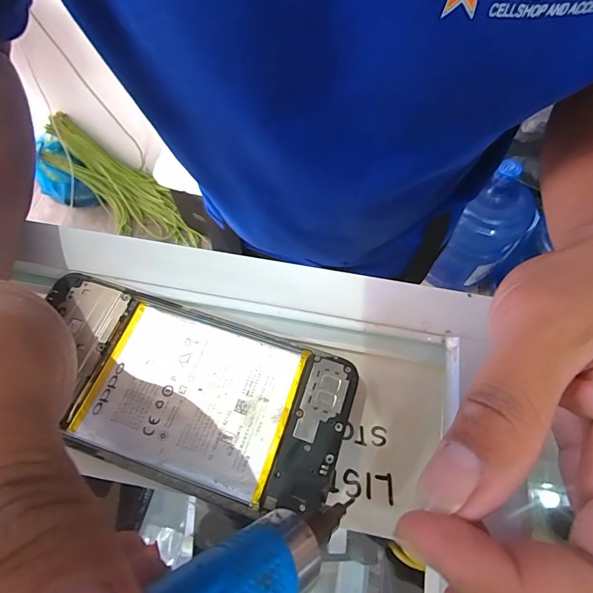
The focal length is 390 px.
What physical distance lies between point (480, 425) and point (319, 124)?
0.173 m

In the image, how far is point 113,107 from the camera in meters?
1.234

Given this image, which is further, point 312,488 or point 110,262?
point 110,262

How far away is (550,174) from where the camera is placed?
25.0 cm

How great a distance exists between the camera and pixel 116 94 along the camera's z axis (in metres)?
1.160

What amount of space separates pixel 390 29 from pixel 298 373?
0.488 feet

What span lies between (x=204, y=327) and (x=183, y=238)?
1.339 m

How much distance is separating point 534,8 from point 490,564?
18.8cm

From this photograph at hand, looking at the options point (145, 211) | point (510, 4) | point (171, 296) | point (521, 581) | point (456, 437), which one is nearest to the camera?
point (521, 581)

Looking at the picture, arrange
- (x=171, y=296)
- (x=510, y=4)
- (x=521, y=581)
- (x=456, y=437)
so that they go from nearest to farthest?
1. (x=521, y=581)
2. (x=456, y=437)
3. (x=510, y=4)
4. (x=171, y=296)

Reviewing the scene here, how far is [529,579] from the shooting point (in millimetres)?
82

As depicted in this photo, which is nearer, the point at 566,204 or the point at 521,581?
the point at 521,581

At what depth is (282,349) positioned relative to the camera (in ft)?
0.574

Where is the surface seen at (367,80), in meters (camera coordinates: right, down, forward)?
(0.034, -0.103, 0.186)

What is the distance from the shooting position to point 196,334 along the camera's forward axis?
0.178m

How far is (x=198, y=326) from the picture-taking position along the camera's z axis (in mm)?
180

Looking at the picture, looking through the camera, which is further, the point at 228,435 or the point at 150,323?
the point at 150,323

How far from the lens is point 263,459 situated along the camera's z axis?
0.509 feet

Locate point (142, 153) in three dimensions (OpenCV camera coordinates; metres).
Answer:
(-0.574, -0.533, 1.456)

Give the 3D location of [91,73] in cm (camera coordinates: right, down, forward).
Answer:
(-56.9, -61.9, 108.9)

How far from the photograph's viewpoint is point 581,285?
0.118 meters

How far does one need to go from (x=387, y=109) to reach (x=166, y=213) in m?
1.407

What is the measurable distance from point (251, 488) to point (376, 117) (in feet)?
0.614
